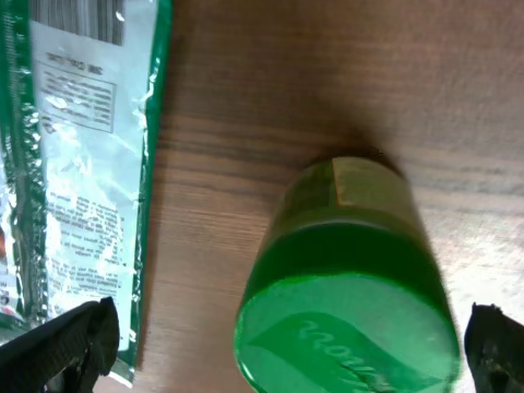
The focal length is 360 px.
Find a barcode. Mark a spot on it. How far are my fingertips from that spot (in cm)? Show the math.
Where the fingertips would meet: pixel (281, 325), depth ≈ 9.5 cm
Barcode: pixel (90, 18), depth ≈ 13.5 cm
Ahead = object depth − fingertip depth = 13.5 − 9.5 = 4.0 cm
Right of the fingertips ≈ -7.4 cm
Down from the fingertips ≈ -10.3 cm
Straight-line distance = √(ahead² + right² + down²) = √(4.0² + (-7.4)² + (-10.3)²) = 13.3 cm
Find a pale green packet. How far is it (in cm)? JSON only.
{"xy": [48, 103], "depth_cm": 15.4}
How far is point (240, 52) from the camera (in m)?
0.148
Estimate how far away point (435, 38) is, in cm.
13.5
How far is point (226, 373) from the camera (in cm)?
24.3
